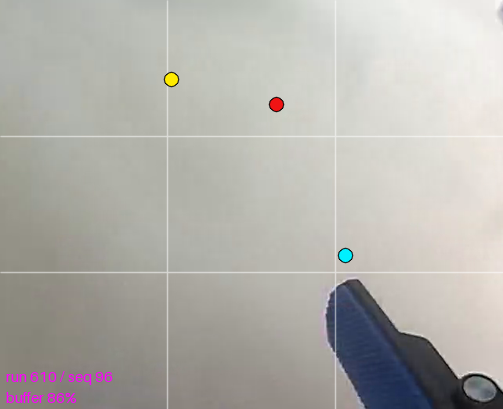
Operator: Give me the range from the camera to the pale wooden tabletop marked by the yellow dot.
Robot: 31.3 cm
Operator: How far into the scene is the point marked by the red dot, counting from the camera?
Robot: 32.6 cm
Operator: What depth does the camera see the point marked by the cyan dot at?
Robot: 29.3 cm
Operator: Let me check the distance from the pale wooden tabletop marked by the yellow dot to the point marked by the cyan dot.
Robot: 16.1 cm
